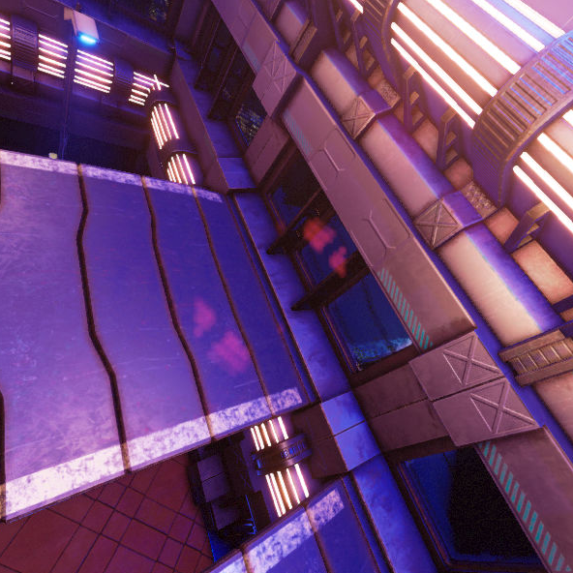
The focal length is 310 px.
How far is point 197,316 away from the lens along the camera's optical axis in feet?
13.3

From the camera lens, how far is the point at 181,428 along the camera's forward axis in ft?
10.5

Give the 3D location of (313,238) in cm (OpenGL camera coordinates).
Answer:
(46, 85, -544)

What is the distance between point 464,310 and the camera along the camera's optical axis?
3.03 m

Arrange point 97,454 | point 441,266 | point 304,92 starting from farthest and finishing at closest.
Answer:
point 304,92
point 441,266
point 97,454

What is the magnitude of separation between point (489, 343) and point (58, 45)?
964cm

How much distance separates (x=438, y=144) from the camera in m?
3.18

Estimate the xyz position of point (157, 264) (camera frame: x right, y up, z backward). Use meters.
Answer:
(-1.75, 0.30, -4.15)

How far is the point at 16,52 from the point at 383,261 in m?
8.45

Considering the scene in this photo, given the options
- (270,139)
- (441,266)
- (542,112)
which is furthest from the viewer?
(270,139)

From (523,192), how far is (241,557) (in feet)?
13.4

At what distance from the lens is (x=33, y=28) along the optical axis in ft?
20.5

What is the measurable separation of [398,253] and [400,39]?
2.08 m

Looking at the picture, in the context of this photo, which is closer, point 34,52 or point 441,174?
point 441,174

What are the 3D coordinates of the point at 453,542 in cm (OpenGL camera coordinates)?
(204, -313, -385)

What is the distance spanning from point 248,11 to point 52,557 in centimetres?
1067

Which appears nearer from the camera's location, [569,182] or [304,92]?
[569,182]

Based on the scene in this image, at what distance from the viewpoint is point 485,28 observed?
236cm

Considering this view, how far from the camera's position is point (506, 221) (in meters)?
3.13

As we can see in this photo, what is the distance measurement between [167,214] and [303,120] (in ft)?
8.14

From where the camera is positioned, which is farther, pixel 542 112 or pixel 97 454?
pixel 97 454

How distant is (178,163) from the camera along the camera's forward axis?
6.76 m

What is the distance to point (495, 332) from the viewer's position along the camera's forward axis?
3.09 meters
